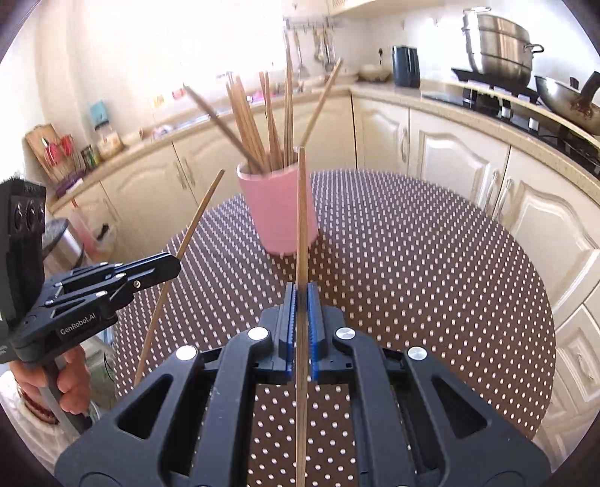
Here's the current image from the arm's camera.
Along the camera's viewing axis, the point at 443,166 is 64.3 cm out.
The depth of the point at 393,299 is 21.5 cm.
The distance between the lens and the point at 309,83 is 117.6 cm.
